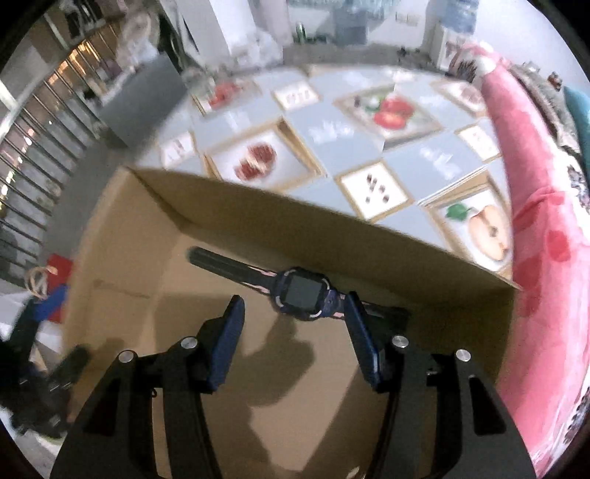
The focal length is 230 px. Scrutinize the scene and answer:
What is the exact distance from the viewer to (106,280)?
0.162 meters

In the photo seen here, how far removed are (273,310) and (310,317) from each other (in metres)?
0.038

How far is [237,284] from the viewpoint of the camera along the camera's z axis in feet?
0.726

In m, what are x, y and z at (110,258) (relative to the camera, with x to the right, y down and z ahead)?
(-0.172, 0.014, 0.164)

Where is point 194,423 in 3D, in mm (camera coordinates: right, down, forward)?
(-26, 47, 41)

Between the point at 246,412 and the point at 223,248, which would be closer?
the point at 246,412

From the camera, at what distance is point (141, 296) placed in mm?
211

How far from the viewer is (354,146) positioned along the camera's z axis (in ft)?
0.848

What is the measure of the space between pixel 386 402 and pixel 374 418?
0.020 metres

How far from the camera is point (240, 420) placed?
17.3cm

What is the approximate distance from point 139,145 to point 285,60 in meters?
1.139

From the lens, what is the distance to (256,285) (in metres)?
0.215

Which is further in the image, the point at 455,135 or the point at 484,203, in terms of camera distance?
the point at 455,135

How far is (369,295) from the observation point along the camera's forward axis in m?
0.193

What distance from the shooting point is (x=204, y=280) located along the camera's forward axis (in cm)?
22.9

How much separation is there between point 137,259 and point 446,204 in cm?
34.1

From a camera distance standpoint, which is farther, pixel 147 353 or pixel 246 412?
pixel 147 353
